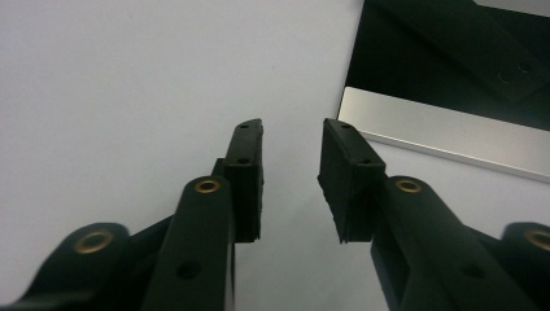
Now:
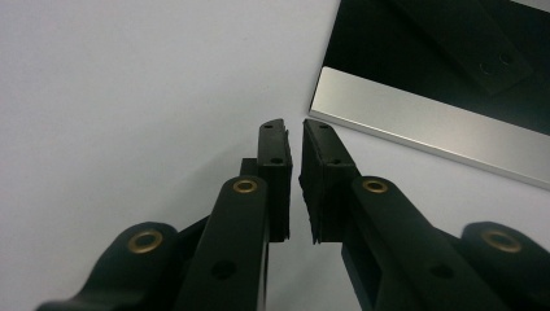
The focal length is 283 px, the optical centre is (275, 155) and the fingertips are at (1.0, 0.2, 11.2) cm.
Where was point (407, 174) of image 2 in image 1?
[434, 179]
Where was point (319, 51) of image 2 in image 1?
[341, 73]
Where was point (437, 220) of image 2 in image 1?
[472, 222]
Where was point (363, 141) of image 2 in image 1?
[388, 152]
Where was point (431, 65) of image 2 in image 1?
[449, 78]
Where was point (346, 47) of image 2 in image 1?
[366, 67]
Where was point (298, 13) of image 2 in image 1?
[320, 42]
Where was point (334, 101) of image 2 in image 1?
[357, 117]
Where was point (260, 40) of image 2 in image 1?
[286, 68]
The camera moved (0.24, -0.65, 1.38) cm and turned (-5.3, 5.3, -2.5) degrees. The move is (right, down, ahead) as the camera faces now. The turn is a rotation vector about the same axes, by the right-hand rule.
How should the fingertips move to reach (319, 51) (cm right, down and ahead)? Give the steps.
In image 1: (341, 73)
Lens distortion: small
Corrected for the turn = (341, 73) rotated by (5.3, -5.3, 2.5) degrees = (320, 48)
Parallax in y = 48 - 51 = -3 px, too small to triangulate
Depth by eye: about 16.5 cm
Right of the camera = (x - centre x) * depth / focal length = (319 - 275) * 16.5 / 283 = 2.6 cm
Down from the camera = (y - centre y) * depth / focal length = (51 - 155) * 16.5 / 283 = -6.1 cm
Offset = (right, down, depth) - fingertips = (2.6, -6.1, 16.5) - (1.0, 0.2, 11.2) = (1.6, -6.3, 5.3) cm
Would closing now pinch that exact spot? no
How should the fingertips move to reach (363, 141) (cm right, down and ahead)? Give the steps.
In image 1: (388, 152)
Lens distortion: small
Corrected for the turn = (388, 152) rotated by (5.3, -5.3, 2.5) degrees = (360, 130)
Parallax in y = 130 - 141 = -11 px
Pixels from centre = 130 - 155 = -25 px
Depth = (focal length * move down - pixels from centre * move ahead) / parallax = (283 * (-0.65) - (-25) * 1.38) / (-11) = (-183.95 - (-34.5)) / (-11) = -149.45 / (-11) = 13.6 cm
Right of the camera = (x - centre x) * depth / focal length = (363 - 275) * 13.6 / 283 = 4.2 cm
Down from the camera = (y - centre y) * depth / focal length = (141 - 155) * 13.6 / 283 = -0.7 cm
Offset = (right, down, depth) - fingertips = (4.2, -0.7, 13.6) - (1.0, 0.2, 11.2) = (3.2, -0.9, 2.4) cm
Would closing now pinch that exact spot? no
